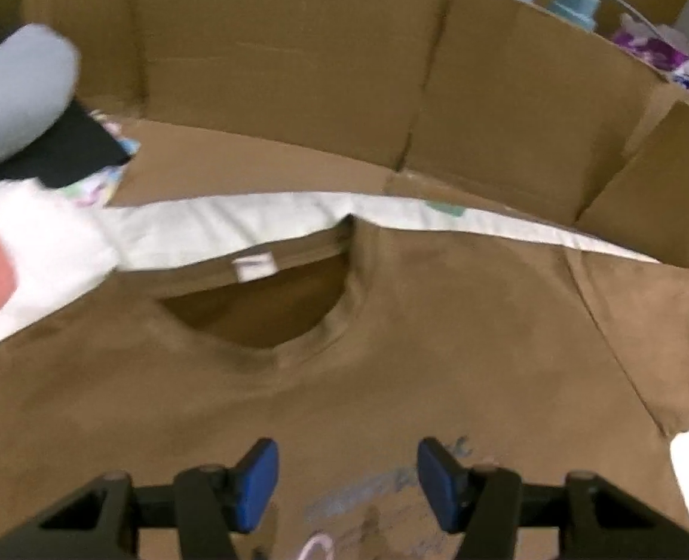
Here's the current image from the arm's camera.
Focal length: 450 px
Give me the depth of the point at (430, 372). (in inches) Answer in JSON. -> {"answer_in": 11.5}
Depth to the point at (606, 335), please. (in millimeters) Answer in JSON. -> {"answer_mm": 344}
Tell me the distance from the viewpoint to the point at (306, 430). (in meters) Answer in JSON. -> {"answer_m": 0.255}
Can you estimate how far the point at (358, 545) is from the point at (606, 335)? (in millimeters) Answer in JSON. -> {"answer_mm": 284}
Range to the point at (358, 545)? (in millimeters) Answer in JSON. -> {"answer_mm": 220}
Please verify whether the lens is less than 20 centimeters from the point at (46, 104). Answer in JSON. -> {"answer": false}
